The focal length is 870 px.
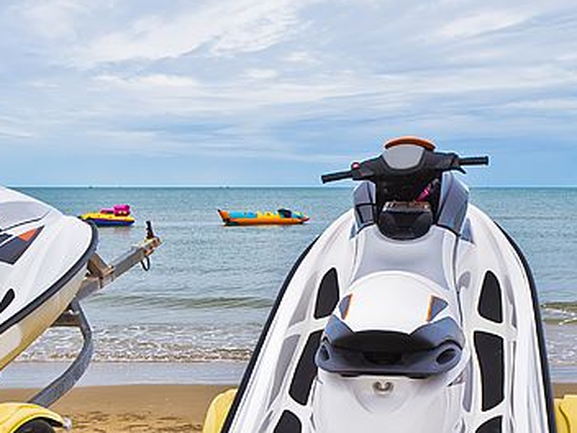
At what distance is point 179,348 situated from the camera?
13606 millimetres

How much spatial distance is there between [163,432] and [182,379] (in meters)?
3.04

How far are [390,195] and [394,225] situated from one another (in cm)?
20

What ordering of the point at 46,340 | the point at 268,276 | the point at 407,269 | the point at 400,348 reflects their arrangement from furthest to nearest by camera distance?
the point at 268,276 → the point at 46,340 → the point at 407,269 → the point at 400,348

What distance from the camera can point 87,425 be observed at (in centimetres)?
832

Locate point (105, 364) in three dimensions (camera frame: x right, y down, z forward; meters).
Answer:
(-2.51, 2.07, 12.32)

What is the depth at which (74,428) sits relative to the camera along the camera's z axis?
8166mm

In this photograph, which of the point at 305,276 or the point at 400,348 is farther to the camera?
the point at 305,276

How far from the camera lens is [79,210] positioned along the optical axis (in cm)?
7697

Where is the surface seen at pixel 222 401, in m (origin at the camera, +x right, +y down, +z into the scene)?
(-0.34, 0.97, 4.58)

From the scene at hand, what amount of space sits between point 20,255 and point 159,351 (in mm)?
8131

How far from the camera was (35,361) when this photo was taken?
12894 mm

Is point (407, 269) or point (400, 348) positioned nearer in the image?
point (400, 348)

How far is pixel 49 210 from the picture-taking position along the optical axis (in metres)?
5.86

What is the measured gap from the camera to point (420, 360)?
364 cm

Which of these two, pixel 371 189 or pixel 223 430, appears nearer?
pixel 223 430

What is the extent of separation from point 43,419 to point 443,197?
2544mm

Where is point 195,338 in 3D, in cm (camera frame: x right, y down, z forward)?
(-151, 203, 1455)

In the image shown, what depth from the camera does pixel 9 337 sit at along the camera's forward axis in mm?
5108

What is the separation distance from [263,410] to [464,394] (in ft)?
3.13

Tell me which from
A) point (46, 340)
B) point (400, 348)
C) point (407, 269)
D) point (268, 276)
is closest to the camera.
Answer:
point (400, 348)

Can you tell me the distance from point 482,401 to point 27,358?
10.6 meters

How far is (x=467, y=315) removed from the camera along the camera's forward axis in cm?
436
